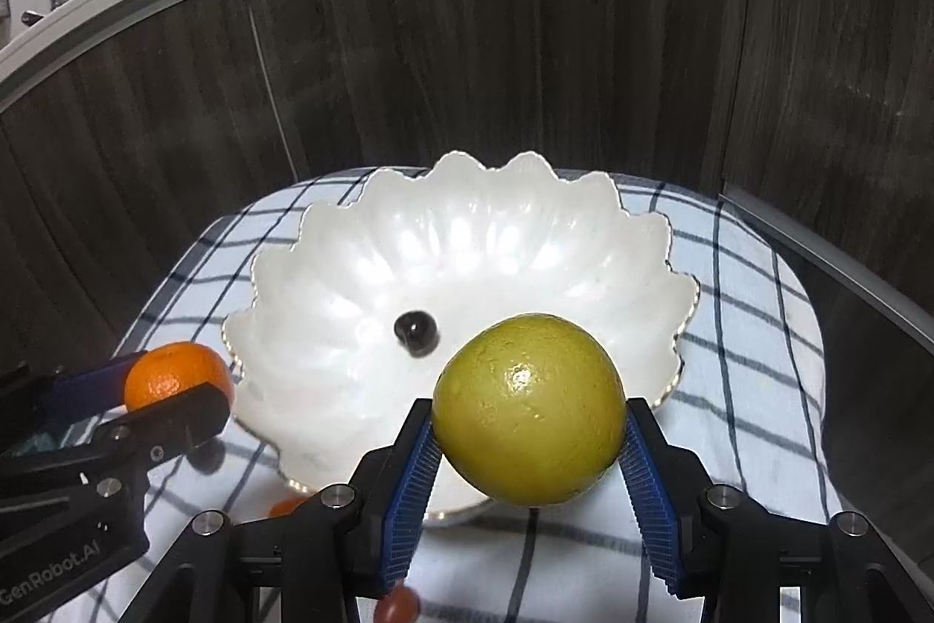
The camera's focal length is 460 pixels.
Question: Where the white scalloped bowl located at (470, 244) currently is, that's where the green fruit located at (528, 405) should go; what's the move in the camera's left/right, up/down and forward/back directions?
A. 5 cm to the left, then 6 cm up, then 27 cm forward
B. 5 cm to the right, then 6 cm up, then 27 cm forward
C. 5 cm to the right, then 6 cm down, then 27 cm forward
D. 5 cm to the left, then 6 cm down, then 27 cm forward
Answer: A.

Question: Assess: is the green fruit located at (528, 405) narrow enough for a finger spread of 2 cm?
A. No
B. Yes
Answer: A.

